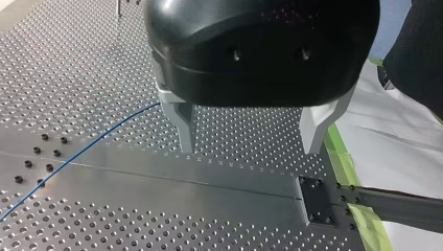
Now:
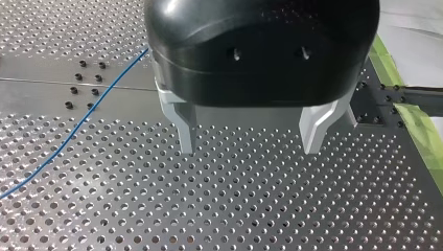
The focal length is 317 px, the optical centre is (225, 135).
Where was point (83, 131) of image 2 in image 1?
[25, 208]
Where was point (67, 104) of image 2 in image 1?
[17, 178]
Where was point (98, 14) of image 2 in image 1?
[73, 89]
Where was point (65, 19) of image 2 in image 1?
[39, 90]
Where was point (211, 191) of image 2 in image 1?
out of view
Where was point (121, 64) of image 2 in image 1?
[84, 140]
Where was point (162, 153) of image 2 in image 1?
[103, 240]
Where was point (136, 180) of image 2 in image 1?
out of view
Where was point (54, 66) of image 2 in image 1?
[15, 137]
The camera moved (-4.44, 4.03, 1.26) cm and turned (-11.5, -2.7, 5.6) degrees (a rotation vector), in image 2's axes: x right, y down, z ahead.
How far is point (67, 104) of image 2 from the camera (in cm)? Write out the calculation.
Same point in image 1: (17, 178)
Lens distortion: small
Without the rotation = (17, 178) rotated by (11.5, 2.7, -5.6) degrees = (42, 132)
Disparity in y = 132 - 104 = 28 px
Pixels from centre = 132 - 135 = -3 px
Depth = (focal length * move down - pixels from centre * move ahead) / disparity = (317 * 4.03 - (-3) * 1.26) / 28 = (1277.51 - (-3.78)) / 28 = 1281.29 / 28 = 45.8 cm
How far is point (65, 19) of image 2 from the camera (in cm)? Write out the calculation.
Same point in image 1: (39, 90)
Lens distortion: small
Without the rotation = (39, 90) rotated by (11.5, 2.7, -5.6) degrees = (44, 43)
Disparity in y = 43 - 19 = 24 px
Pixels from centre = 43 - 135 = -92 px
Depth = (focal length * move down - pixels from centre * move ahead) / disparity = (317 * 4.03 - (-92) * 1.26) / 24 = (1277.51 - (-115.92)) / 24 = 1393.43 / 24 = 58.1 cm
